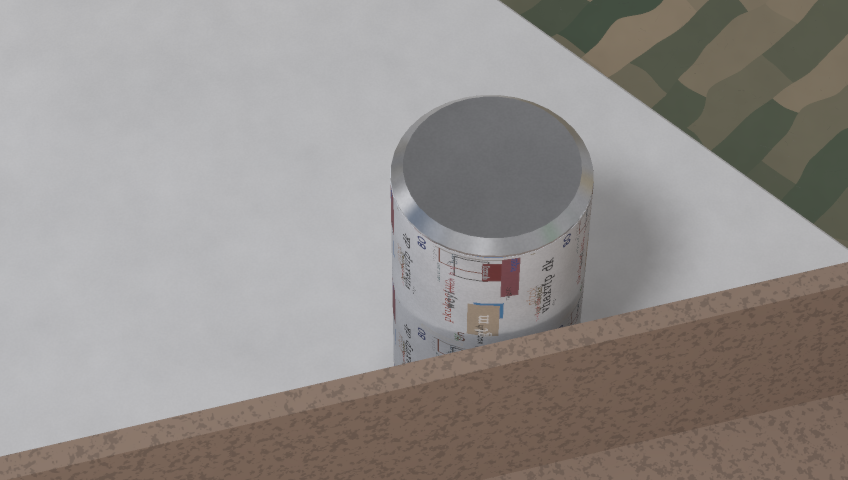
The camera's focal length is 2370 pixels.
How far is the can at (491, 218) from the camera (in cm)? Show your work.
Real span ≈ 8.2 cm
Edges: (490, 95), (494, 342)
Span in the image = √((494 - 490)² + (342 - 95)²) = 247 px
Depth = focal length · real span / span in the image = 2370 · 8.2 / 247 = 78.7 cm
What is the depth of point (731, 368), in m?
0.818
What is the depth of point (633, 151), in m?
0.924
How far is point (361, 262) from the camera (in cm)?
89.2
